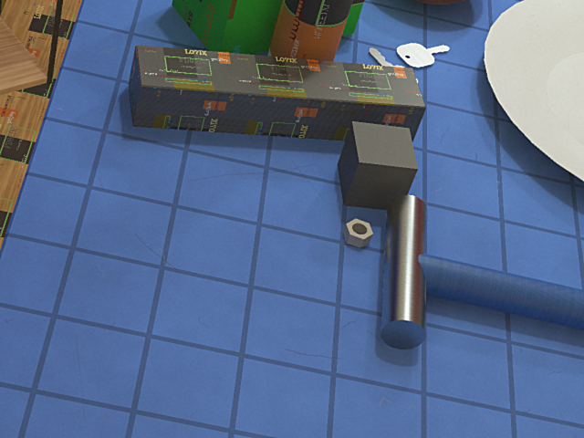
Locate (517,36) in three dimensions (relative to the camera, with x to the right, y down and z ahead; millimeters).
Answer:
(177, -143, 1052)

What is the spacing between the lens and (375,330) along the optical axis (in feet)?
2.684

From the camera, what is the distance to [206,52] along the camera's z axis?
912 mm

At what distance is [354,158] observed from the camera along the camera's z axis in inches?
34.48

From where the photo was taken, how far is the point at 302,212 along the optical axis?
2.878 feet

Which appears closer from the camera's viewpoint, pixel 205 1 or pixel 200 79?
pixel 200 79

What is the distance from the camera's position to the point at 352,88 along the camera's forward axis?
0.922 metres

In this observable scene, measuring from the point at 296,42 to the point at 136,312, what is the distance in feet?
0.831

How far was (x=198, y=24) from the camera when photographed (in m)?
0.975

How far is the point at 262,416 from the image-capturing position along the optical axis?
752mm

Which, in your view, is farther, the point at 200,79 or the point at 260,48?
the point at 260,48

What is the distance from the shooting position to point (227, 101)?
0.894m

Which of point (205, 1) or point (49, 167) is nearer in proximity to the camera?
point (49, 167)

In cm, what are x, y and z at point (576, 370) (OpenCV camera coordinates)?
(17.7, 9.4, 83.3)

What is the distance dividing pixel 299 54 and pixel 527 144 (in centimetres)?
18.3

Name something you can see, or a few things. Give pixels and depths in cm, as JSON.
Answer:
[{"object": "box", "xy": [267, 94], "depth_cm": 89.6}, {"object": "cube", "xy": [376, 165], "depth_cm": 86.7}]

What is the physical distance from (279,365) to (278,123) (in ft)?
0.662

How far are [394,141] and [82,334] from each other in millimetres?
252
